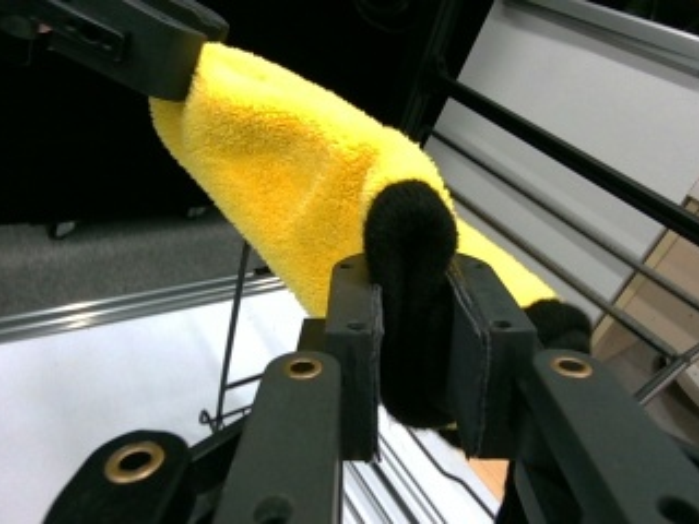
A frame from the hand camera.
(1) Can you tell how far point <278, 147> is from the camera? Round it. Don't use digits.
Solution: fifteen centimetres
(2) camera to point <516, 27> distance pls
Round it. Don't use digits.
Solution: one hundred thirty-seven centimetres
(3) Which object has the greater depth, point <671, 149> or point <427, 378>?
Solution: point <671, 149>
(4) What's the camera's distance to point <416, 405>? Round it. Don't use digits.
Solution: nine centimetres
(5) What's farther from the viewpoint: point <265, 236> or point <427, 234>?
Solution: point <265, 236>
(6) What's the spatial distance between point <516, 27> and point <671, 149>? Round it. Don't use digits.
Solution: fifty-seven centimetres
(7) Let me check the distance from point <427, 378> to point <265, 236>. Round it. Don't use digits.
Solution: eight centimetres
